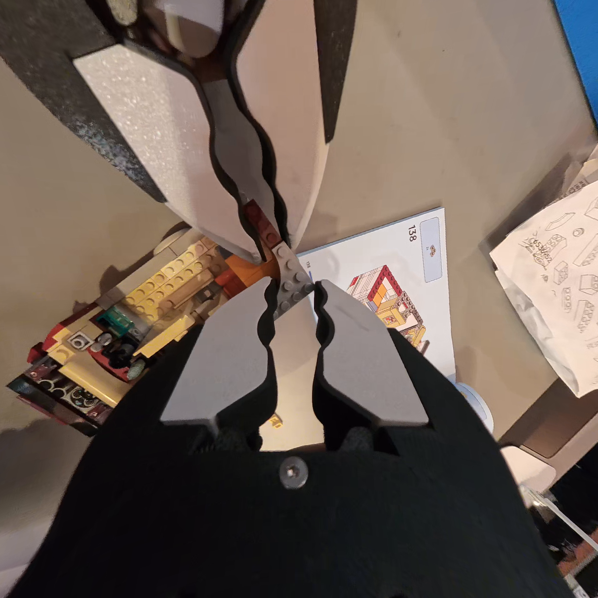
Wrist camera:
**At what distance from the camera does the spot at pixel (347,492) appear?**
4.7 cm.

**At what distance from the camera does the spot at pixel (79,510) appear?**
4.8 cm.

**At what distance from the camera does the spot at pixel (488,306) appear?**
25.3 cm.

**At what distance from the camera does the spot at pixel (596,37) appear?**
17.1 cm.

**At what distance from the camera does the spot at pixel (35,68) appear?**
6.4 cm.

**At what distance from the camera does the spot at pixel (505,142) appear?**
20.0 cm.

